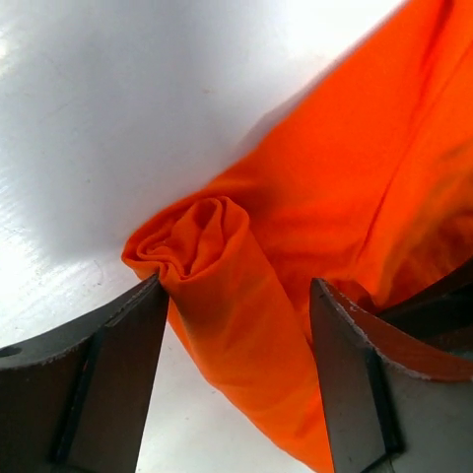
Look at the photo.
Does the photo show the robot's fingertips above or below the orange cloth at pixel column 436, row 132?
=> below
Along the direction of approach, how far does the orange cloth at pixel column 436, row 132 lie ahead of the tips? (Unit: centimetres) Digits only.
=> 8.9
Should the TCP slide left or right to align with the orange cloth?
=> right
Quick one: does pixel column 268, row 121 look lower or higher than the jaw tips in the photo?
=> higher
